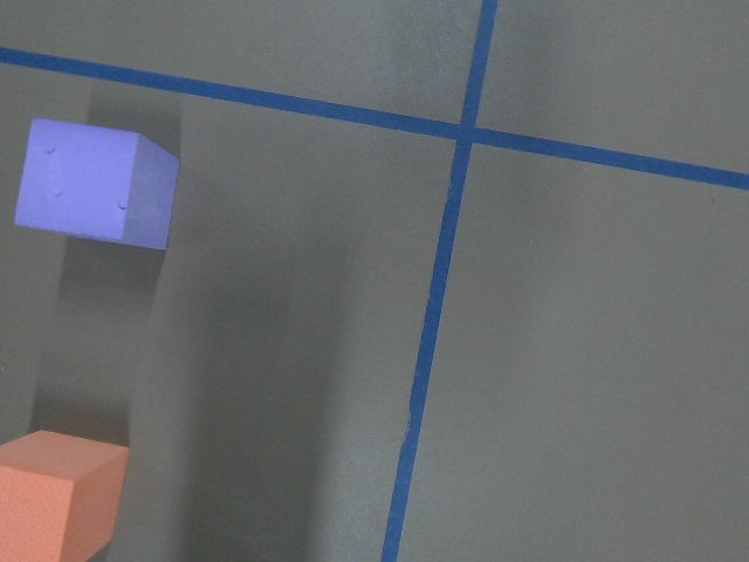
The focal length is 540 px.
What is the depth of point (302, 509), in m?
0.348
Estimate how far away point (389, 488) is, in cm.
34.7
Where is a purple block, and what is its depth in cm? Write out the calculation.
Position in the image: (95, 182)
Endpoints: (89, 237), (107, 128)
Size in pixels = √((107 − 89)² + (237 − 128)²) = 110 px
Physical size ≈ 6.1 cm
Depth = focal length × physical size ÷ size in pixels = 540 × 6.1 ÷ 110 = 29.9 cm
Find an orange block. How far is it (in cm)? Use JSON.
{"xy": [61, 480], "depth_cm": 28.7}
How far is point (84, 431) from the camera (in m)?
0.352
